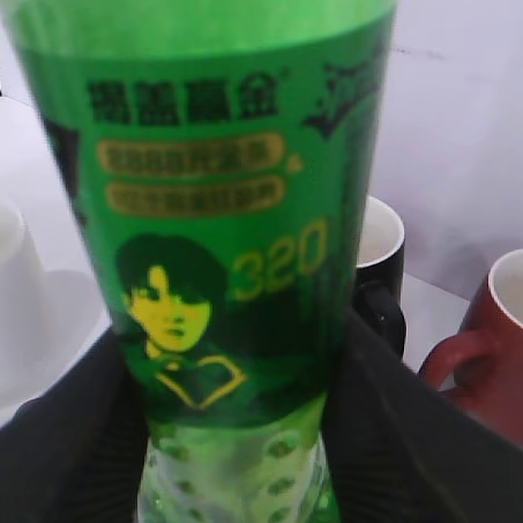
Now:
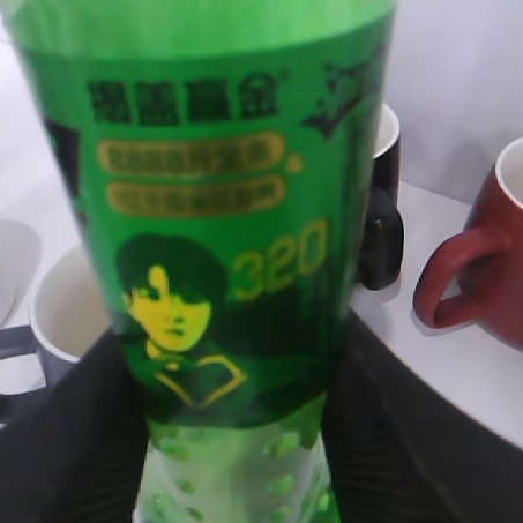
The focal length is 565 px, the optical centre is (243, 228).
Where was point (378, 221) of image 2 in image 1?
[382, 317]
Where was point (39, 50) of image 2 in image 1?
on the gripper
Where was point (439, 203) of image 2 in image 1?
[439, 297]
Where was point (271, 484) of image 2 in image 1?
moved
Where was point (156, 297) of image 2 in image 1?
moved
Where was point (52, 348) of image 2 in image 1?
hidden
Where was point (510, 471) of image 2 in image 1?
on the gripper
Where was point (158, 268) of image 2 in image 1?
moved
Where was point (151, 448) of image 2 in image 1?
moved
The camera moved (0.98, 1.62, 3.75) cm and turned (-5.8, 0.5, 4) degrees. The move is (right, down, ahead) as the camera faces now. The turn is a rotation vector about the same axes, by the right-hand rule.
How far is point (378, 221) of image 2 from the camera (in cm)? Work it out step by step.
Same point in image 1: (382, 317)
Lens distortion: small
Corrected for the turn = (382, 317) rotated by (5.8, -0.5, -4) degrees = (379, 249)
Parallax in y = 249 - 221 = 28 px
Pixels from centre = 249 - 228 = 21 px
Depth = (focal length * move down - pixels from centre * move ahead) / parallax = (565 * 1.62 - 21 * 3.75) / 28 = (915.3 - 78.75) / 28 = 836.55 / 28 = 29.9 cm
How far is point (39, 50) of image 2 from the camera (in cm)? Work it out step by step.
Same point in image 1: it moves with the camera, so can't triangulate
Depth ~ 6.4 cm
